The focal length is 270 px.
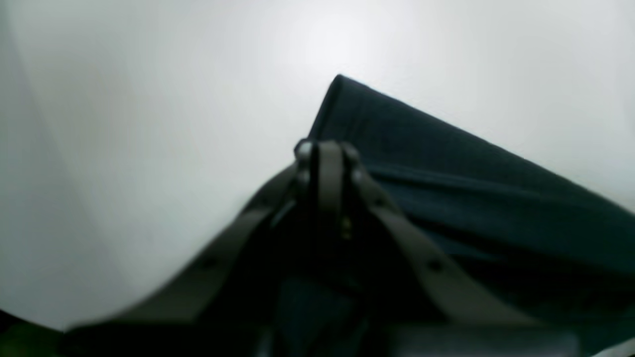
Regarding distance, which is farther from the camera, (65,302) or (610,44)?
(610,44)

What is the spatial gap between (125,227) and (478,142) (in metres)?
0.235

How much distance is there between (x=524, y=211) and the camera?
0.653 ft

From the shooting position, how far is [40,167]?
0.143 m

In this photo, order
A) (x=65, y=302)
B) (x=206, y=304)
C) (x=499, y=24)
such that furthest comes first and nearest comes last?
(x=499, y=24) > (x=65, y=302) > (x=206, y=304)

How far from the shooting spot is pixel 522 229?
19.8 cm

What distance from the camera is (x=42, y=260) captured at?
0.470ft

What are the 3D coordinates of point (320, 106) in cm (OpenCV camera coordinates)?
(-0.2, -4.9, 17.5)

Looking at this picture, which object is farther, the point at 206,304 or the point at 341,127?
the point at 341,127

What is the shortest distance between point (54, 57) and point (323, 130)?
153mm

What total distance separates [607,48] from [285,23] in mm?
276

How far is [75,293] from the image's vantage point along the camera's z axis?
0.147 metres

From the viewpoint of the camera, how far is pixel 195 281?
5.8 cm

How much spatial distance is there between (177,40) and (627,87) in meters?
0.365

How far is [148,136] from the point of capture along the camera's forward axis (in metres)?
0.153

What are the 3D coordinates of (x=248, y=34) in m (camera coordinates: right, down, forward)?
(-0.046, -0.090, 0.164)

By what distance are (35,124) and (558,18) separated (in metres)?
0.368

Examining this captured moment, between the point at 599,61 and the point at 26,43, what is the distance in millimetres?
407

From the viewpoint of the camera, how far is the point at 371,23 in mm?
181

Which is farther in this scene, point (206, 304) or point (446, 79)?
point (446, 79)

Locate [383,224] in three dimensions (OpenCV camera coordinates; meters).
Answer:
(0.018, 0.013, 0.079)

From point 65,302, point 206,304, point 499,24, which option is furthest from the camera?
point 499,24

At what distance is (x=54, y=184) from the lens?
14.4 centimetres
